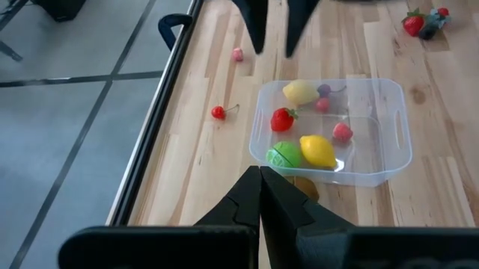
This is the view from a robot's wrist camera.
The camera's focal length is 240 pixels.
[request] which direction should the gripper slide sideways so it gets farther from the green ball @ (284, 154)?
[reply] Left.
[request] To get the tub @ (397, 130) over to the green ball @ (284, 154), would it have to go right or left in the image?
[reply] Left.
